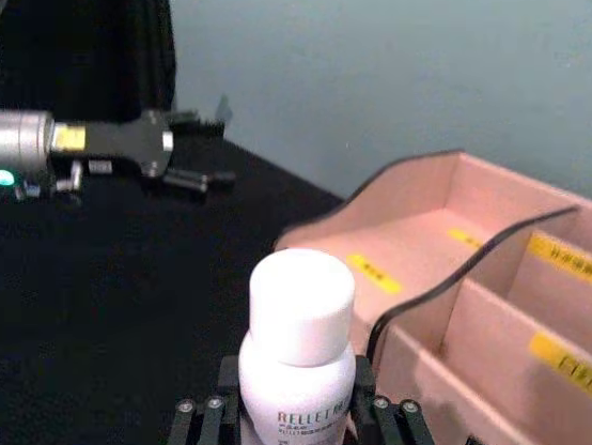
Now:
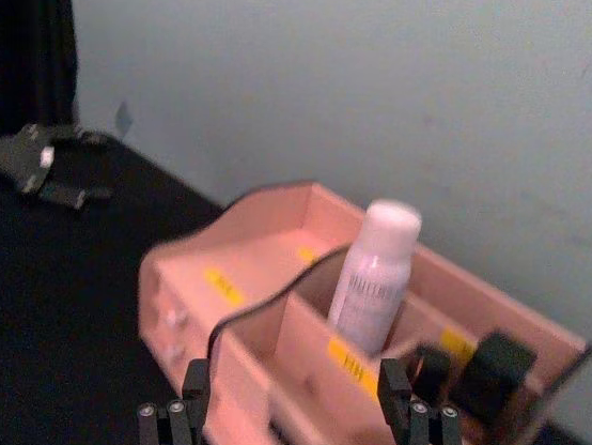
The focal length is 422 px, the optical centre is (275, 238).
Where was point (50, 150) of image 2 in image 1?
[170, 134]
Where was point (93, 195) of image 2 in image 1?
[217, 179]
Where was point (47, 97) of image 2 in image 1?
[149, 101]
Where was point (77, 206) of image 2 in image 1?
[203, 190]
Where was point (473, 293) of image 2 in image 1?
out of view
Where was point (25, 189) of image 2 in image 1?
[150, 174]
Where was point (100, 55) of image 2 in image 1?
[199, 52]
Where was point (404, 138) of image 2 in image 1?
[580, 87]
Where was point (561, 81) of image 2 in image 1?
out of view
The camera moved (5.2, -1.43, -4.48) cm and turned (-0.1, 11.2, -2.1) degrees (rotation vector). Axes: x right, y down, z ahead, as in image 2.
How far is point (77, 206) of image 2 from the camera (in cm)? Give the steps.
In image 1: (203, 190)
Lens distortion: small
Without the rotation = (203, 190) rotated by (0.1, -11.2, 2.1) degrees = (116, 182)
Disparity in x = 116 - 77 = 39 px
Pixels from centre = 116 - 275 = -159 px
Depth = (focal length * move right - pixels from centre * move ahead) / disparity = (422 * 5.2 - (-159) * (-4.48)) / 39 = (2194.4 - 712.32) / 39 = 1482.08 / 39 = 38.0 cm
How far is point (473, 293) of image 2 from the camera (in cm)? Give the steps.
In image 1: out of view, so can't triangulate
Depth: about 31.7 cm
